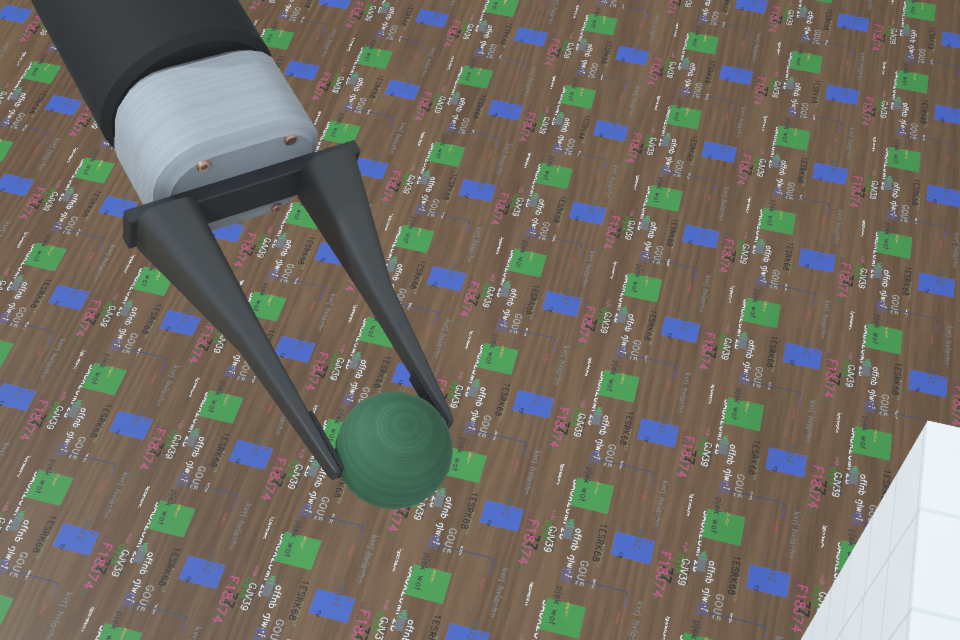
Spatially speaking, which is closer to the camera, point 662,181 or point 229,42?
point 229,42

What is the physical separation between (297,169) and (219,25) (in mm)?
59

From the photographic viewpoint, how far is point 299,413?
429 mm

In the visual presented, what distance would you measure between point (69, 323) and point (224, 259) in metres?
1.31

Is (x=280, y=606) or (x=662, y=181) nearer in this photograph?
(x=280, y=606)

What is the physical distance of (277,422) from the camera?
62.71 inches

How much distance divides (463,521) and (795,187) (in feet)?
2.26

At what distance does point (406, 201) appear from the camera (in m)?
1.79

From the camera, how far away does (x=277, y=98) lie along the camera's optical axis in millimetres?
467

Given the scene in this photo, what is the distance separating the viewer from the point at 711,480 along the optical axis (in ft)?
5.07

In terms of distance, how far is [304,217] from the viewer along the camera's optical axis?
1775 mm

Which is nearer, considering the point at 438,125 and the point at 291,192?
the point at 291,192

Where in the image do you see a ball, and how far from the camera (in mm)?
(394, 450), 416 mm

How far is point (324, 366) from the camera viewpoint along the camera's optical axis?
64.51 inches

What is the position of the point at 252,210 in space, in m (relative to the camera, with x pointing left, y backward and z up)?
(0.088, -0.494, 0.042)

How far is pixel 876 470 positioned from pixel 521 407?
17.22 inches

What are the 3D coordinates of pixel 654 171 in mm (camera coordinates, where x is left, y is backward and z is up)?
(-248, -1819, 211)

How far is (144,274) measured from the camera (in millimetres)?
1721
